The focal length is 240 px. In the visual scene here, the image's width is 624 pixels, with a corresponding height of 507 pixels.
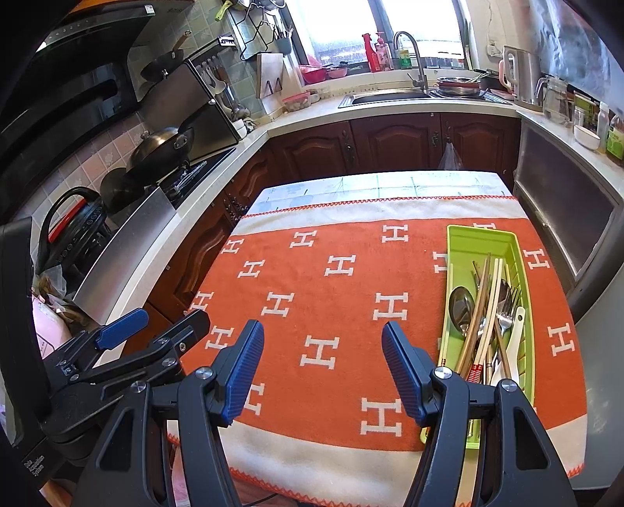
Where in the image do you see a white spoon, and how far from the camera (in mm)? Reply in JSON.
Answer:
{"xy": [515, 339], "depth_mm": 203}

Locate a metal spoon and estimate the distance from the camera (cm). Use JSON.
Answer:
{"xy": [460, 304], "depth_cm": 24.6}

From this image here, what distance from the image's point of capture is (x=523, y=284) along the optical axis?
23.0 centimetres

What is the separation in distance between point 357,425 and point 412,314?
0.523 feet

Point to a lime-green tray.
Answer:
[452, 250]

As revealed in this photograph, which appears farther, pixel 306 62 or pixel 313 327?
pixel 306 62

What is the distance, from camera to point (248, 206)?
793mm

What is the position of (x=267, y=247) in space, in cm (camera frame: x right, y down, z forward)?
(-11.1, -4.0, 47.7)

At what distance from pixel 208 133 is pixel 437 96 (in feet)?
3.39

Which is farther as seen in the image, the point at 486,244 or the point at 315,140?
the point at 315,140

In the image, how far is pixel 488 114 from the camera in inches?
25.01

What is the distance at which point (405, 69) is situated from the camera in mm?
951

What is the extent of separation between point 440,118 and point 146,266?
1.07m

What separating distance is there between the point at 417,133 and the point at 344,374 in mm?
918

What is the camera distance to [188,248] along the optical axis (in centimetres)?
52.7

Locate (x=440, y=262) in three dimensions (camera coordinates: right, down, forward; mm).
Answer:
(185, -7, 341)

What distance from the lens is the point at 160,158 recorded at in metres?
0.57

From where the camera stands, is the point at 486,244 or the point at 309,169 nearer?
the point at 486,244

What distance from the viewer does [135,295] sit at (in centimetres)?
36.3

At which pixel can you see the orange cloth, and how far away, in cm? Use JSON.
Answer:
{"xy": [332, 312], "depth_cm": 33.7}

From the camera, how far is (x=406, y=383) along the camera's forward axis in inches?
3.18
